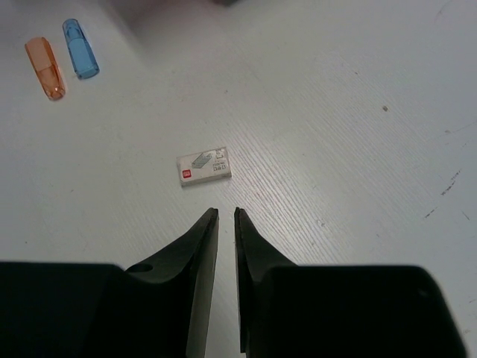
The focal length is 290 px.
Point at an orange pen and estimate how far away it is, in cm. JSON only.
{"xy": [39, 48], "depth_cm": 35.2}
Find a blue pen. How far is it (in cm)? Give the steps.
Location: (85, 65)
Edge pixels: (69, 52), (89, 44)
Apparent size = sqrt((89 - 69)^2 + (52 - 44)^2) = 22 px
True size: about 2.6 cm
Depth = focal length * true size / apparent size = 290 * 2.6 / 22 = 34.3 cm
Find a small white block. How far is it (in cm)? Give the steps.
Location: (207, 165)
Edge pixels: (179, 171), (228, 161)
Apparent size = sqrt((228 - 179)^2 + (171 - 161)^2) = 50 px
True size: about 5.3 cm
Depth = focal length * true size / apparent size = 290 * 5.3 / 50 = 30.7 cm
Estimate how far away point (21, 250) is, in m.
0.304
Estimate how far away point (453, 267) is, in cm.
29.4
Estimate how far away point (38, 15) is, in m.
0.379
